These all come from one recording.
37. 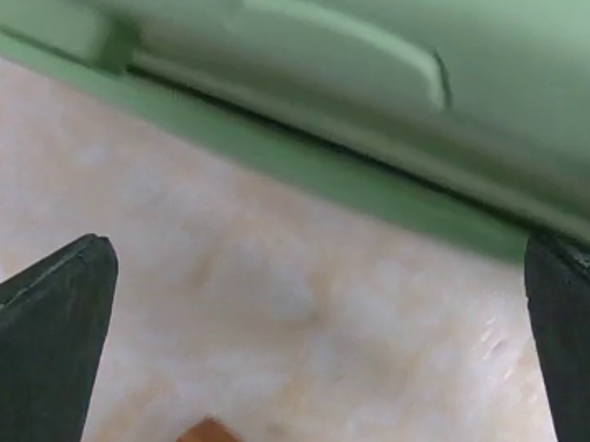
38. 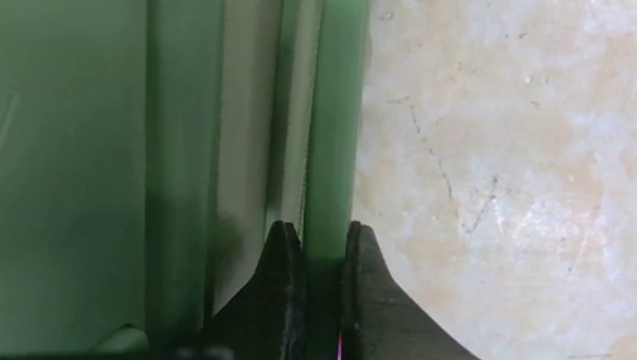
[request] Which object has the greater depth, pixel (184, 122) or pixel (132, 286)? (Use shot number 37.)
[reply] Pixel (132, 286).
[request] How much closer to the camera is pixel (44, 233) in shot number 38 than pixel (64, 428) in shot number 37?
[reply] 0.036 meters.
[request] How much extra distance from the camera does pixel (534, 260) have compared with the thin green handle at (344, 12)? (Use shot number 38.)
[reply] 0.198 meters.
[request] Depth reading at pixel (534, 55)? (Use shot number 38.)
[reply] 0.272 meters.
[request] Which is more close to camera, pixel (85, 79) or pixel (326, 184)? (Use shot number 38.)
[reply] Pixel (85, 79).
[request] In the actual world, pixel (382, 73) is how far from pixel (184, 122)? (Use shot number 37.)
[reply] 0.084 meters.
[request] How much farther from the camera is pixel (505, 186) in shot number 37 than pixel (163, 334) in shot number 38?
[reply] 0.051 meters.
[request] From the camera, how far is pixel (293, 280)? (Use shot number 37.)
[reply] 0.344 meters.
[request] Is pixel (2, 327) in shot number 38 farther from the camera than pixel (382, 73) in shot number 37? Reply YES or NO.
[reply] NO.
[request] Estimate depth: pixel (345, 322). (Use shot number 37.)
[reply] 0.338 meters.
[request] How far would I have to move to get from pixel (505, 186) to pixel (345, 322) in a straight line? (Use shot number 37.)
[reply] 0.187 meters.
